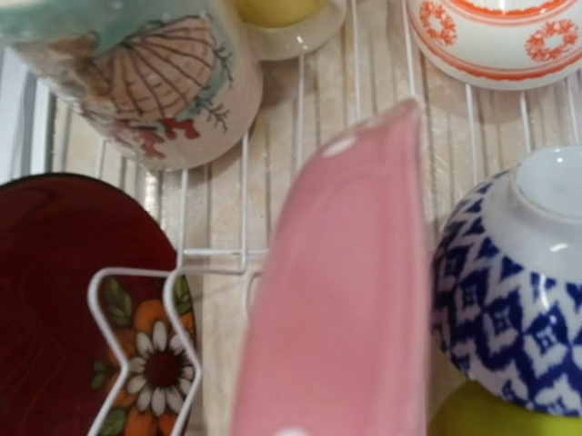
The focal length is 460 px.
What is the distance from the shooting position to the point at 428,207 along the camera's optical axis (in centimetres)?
25.0

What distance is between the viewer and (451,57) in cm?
22.0

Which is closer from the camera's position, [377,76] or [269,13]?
[269,13]

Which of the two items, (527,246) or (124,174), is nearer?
(527,246)

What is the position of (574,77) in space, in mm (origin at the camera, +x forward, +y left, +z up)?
(256, -180, 88)

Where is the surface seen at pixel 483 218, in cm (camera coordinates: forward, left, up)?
(15.4, -6.8, 0.0)

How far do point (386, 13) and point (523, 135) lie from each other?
0.11 m

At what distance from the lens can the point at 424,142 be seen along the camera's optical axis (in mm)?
254

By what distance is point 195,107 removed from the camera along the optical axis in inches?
7.50

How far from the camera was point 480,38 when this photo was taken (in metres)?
0.20

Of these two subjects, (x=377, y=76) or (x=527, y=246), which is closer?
(x=527, y=246)

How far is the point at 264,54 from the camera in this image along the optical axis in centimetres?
22.3

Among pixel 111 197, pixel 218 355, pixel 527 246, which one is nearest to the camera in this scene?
pixel 527 246

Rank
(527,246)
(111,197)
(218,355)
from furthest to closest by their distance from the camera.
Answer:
(218,355)
(111,197)
(527,246)

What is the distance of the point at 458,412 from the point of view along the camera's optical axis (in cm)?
16.4

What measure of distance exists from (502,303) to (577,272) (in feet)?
0.08

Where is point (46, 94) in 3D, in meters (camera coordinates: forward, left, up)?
(0.274, 0.154, 0.080)

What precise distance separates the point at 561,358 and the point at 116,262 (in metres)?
0.18

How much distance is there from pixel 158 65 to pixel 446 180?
0.551 ft

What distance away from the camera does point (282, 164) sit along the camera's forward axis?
10.13 inches

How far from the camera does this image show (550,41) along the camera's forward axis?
0.627 feet

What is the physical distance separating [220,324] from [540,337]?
164 millimetres

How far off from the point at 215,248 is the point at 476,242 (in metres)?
0.14
